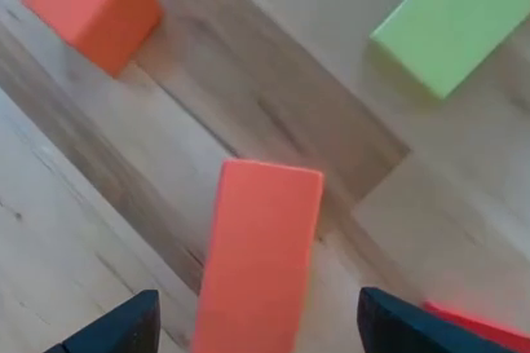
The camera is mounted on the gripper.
The in-plane displacement between the gripper axis and the yellow-green block near <449, 40> amounts to six centimetres to the right and seven centimetres up.
The orange-red bar near <257, 267> has a depth from the camera of twelve centimetres.
The axial distance from the jaws to the yellow-green block near <449, 40> is four centimetres.
